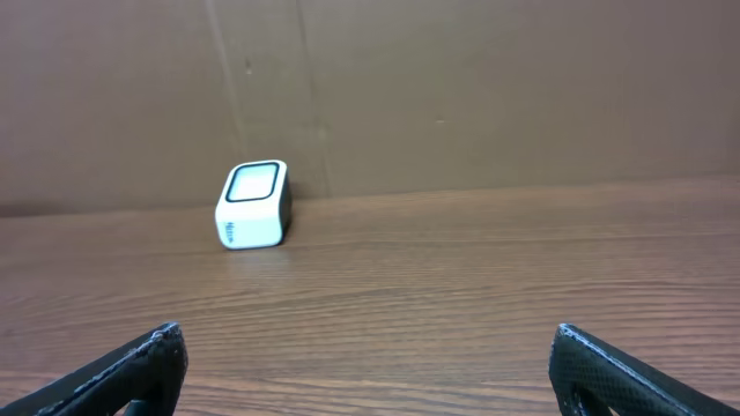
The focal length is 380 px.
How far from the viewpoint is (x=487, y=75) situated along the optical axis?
0.545 m

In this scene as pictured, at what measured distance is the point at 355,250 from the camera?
0.493 meters

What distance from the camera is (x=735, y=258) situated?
38.6 cm

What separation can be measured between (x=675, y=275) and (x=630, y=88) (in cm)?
28.8

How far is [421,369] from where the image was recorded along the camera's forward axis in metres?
0.311

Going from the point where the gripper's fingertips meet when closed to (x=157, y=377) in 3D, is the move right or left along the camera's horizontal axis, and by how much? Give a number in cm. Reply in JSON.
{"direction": "left", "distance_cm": 4.6}

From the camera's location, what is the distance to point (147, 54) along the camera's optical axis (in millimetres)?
609

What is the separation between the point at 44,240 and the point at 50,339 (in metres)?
0.333

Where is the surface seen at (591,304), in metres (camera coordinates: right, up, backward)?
(0.213, -0.093, -0.353)

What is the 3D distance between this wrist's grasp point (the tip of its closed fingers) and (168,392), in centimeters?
4.8

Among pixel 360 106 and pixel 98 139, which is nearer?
pixel 360 106

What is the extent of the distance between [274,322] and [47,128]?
65.5 centimetres

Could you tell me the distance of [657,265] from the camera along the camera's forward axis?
391 millimetres

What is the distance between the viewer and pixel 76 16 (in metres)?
0.602

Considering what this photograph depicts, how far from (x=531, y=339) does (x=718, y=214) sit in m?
0.342

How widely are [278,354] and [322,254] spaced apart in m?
0.165

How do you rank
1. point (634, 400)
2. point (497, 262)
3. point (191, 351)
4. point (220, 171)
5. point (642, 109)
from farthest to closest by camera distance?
point (220, 171) → point (642, 109) → point (497, 262) → point (191, 351) → point (634, 400)

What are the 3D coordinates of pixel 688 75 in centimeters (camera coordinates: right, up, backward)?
(44.0, 17.9, -50.8)

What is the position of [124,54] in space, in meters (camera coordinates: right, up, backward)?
(-0.402, 0.252, -0.616)

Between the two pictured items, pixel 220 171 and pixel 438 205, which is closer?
pixel 438 205

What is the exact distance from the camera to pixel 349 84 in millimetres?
581

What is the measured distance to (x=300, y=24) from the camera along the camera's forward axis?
0.554 meters

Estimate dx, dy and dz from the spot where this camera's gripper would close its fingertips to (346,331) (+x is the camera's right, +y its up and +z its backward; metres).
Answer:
(-0.019, -0.085, -0.266)

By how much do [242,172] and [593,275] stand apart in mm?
481

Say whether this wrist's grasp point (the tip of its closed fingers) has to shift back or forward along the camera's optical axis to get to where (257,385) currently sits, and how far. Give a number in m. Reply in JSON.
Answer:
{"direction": "forward", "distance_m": 0.221}

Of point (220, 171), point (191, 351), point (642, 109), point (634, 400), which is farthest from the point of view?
point (220, 171)

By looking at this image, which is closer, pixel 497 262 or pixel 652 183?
pixel 497 262
